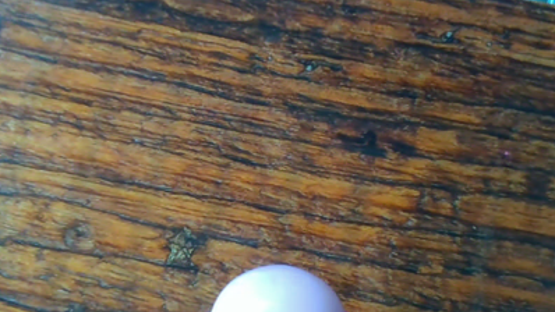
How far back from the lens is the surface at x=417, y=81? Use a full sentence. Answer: Looking through the camera, the surface at x=417, y=81 is about 37.1 centimetres away.
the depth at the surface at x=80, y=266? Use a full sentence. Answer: The range from the camera to the surface at x=80, y=266 is 36.4 centimetres.
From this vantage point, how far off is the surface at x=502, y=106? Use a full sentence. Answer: The surface at x=502, y=106 is at a depth of 36.8 centimetres.
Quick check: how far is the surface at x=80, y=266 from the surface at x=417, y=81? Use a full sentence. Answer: The 3D distance between the surface at x=80, y=266 and the surface at x=417, y=81 comes to 22.4 centimetres.
